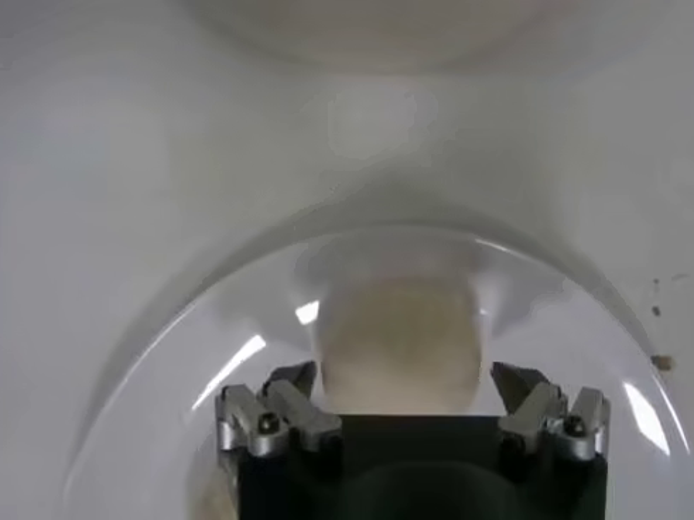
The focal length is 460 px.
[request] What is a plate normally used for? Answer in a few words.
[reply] Holding or serving food.
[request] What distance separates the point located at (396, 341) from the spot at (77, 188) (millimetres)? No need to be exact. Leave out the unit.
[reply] 183
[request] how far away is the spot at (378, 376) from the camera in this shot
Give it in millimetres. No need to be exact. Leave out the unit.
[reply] 235
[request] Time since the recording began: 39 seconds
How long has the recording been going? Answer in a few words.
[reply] 39 seconds
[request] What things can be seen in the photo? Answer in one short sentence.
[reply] A black and silver gripper, a shiny white plate with a pale beige item on it, part of another round pale object, and some brown crumbs on a white surface.
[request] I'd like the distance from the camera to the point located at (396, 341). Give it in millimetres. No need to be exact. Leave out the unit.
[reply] 235
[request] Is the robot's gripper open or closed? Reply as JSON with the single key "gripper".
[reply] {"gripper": "open"}
